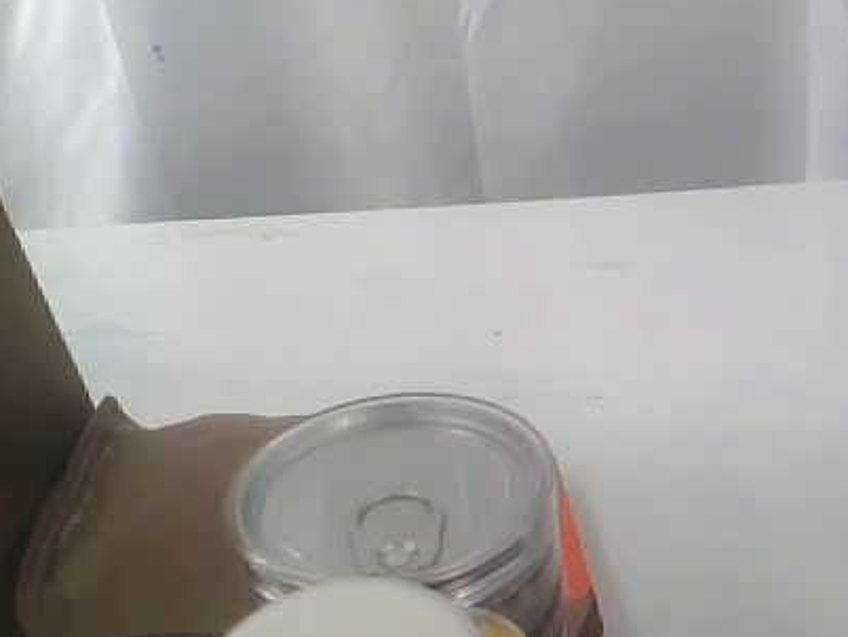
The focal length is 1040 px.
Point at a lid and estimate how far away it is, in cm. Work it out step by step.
Pixel: (425, 488)
Edge pixels: (239, 476), (554, 510)
Size in the image = √((554 − 239)² + (510 − 476)²) = 317 px
Real size ≈ 7.1 cm
Distance from the camera = focal length × real size / size in the image = 1040 × 7.1 / 317 = 23.3 cm
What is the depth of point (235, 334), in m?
0.564
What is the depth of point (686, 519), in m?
0.399
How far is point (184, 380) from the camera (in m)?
0.523
